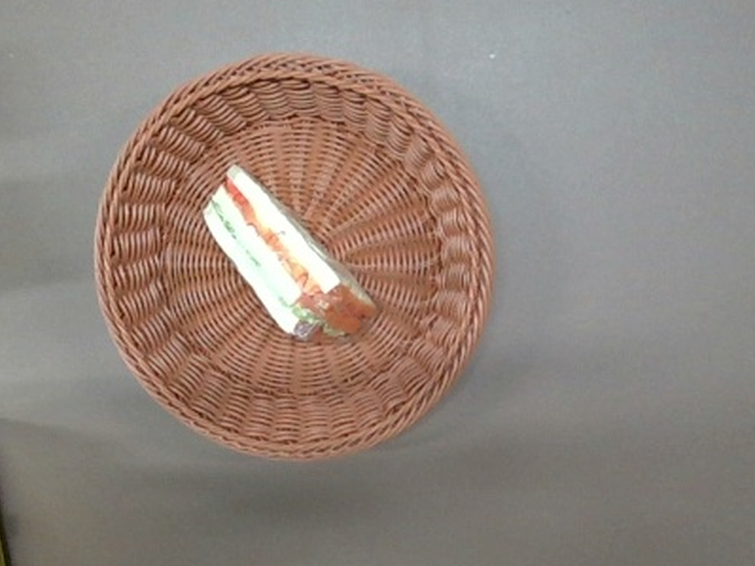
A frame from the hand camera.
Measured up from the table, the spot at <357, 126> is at 17 mm.
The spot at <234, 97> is 42 mm above the table.
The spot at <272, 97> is 34 mm above the table.
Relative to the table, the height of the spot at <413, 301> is 17 mm.
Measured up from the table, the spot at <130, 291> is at 38 mm.
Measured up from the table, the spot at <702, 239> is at 0 mm.
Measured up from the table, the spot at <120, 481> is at 0 mm.
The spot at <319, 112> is 20 mm above the table.
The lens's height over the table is 590 mm.
